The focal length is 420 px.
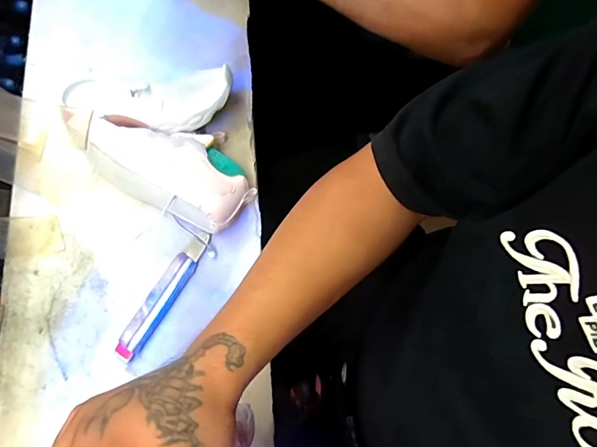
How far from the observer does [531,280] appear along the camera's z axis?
0.845ft

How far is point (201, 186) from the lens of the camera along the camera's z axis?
0.452 meters

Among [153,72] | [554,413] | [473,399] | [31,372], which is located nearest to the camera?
[554,413]

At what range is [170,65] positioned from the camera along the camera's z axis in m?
0.564

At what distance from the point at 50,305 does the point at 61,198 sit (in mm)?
125

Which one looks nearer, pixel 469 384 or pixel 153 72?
pixel 469 384

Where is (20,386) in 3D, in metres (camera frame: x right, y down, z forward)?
(-0.299, 0.175, 0.455)

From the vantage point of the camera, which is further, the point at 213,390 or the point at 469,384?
the point at 469,384

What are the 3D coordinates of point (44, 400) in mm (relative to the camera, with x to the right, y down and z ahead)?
(-270, 189, 450)

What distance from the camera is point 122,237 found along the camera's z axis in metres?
0.498

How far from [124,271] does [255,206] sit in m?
0.169

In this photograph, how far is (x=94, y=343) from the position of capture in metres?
0.468

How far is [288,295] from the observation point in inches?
12.28

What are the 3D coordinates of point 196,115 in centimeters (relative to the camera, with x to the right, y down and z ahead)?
(-11.9, -12.6, 49.1)

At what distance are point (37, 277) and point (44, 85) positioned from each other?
24.8cm

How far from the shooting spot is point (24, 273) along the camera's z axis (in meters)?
0.484

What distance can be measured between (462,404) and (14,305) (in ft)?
1.543

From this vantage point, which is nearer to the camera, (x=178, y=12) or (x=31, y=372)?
(x=31, y=372)

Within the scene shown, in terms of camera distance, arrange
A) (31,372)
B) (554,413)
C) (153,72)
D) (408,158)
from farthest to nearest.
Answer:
1. (153,72)
2. (31,372)
3. (408,158)
4. (554,413)

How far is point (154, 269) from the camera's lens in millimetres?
490

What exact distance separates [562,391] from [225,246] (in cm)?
35.6

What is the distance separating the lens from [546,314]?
241 millimetres

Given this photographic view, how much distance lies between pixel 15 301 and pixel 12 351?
0.180 ft
